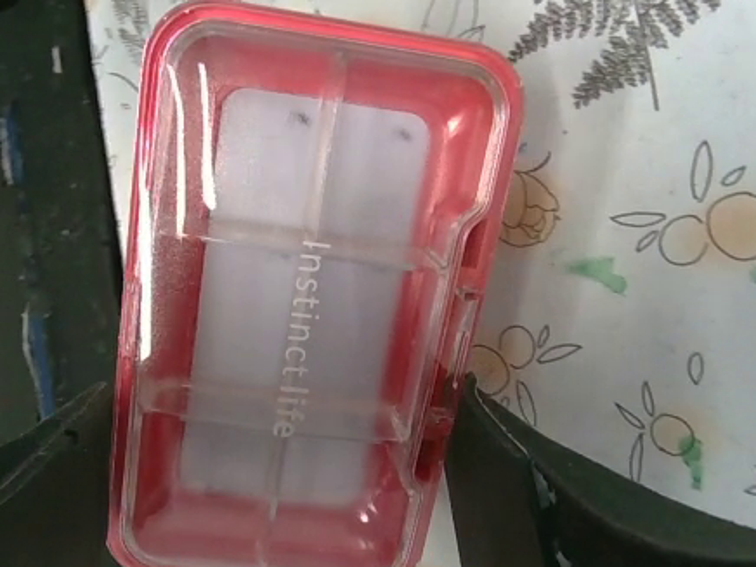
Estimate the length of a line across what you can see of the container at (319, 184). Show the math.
Actual size: about 6.6 cm
Edges: (127, 283), (475, 320)
Apparent size = sqrt((475 - 127)^2 + (320 - 283)^2) = 350 px
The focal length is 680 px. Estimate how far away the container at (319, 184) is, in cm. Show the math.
Distance from the camera = focal length * actual size / apparent size = 680 * 6.6 / 350 = 12.8 cm
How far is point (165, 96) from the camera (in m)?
0.117
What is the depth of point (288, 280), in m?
0.128
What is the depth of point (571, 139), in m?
0.146
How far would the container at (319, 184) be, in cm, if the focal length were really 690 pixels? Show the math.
Distance from the camera = focal length * actual size / apparent size = 690 * 6.6 / 350 = 13.0 cm
